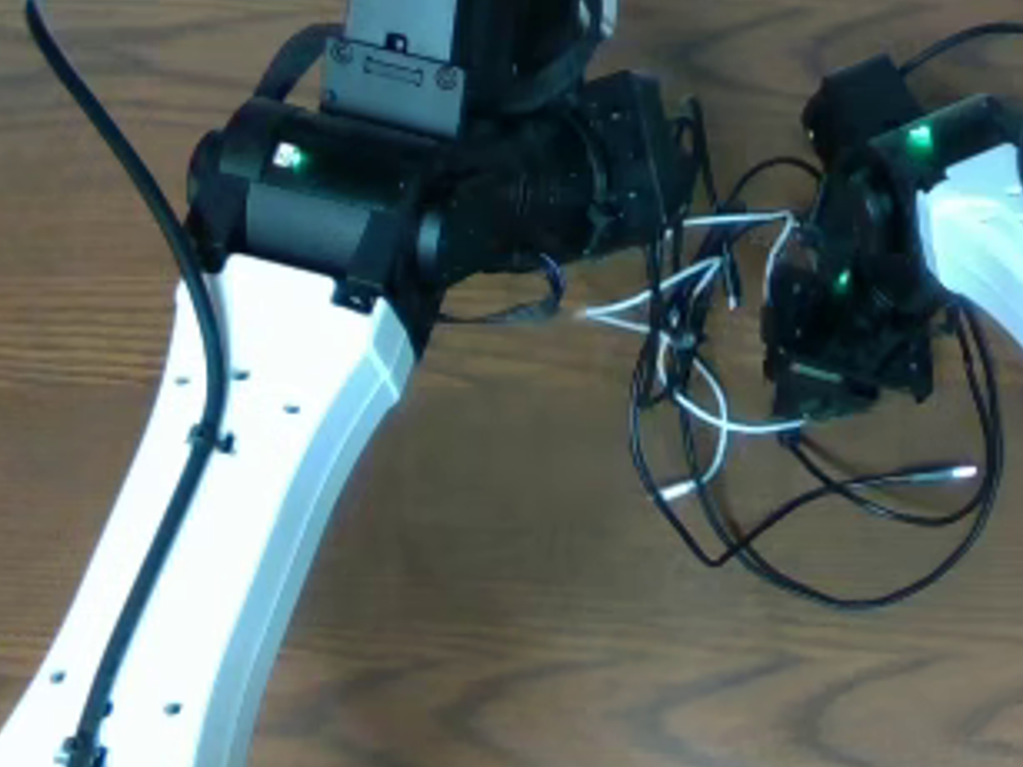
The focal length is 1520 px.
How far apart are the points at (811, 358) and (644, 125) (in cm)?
27.2
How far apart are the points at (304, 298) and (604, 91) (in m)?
0.203
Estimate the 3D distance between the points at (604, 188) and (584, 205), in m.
0.013
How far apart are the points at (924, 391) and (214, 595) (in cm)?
52.8
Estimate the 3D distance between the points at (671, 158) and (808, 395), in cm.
22.4
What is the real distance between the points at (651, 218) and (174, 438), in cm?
23.4
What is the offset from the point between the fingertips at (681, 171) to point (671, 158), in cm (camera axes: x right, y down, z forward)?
-0.4, -0.2, -2.2
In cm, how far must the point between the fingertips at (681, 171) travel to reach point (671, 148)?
2.5
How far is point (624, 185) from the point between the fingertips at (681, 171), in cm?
10.5
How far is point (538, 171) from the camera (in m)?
0.581
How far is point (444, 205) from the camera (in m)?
0.479
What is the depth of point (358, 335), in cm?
45.8
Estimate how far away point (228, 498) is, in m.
0.440
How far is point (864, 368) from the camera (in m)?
0.865
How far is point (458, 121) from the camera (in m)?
0.515
